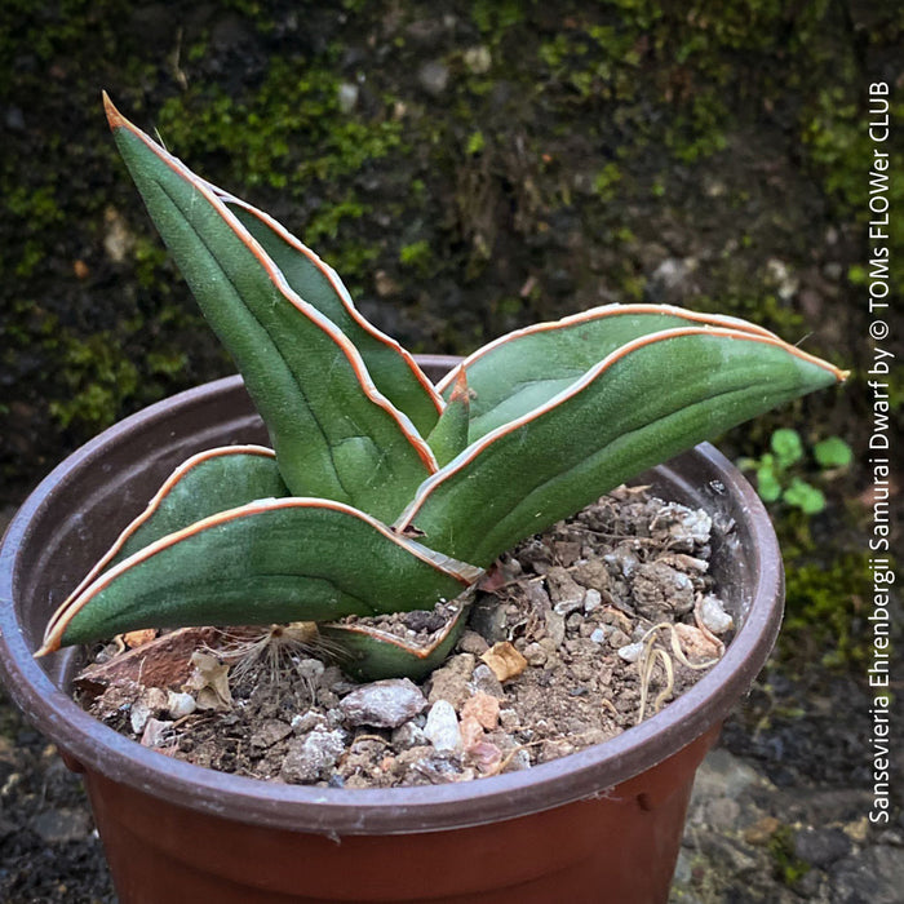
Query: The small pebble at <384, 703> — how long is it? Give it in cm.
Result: 1 cm
